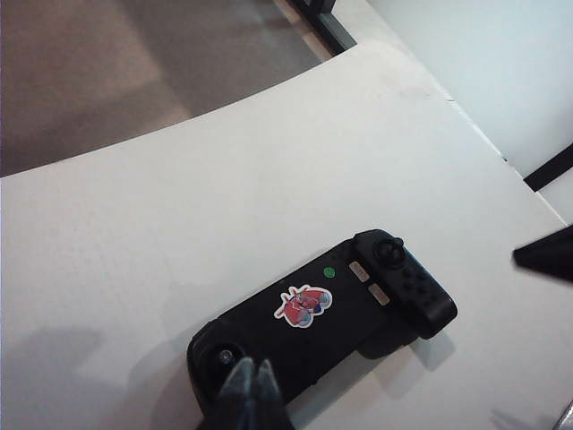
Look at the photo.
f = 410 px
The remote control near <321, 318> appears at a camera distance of 13in.
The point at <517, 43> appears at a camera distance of 45in.
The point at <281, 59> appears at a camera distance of 63in.
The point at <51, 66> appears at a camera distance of 50in.
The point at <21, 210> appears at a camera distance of 13in.
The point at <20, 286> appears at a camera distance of 12in.
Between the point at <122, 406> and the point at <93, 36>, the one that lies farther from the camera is the point at <93, 36>.
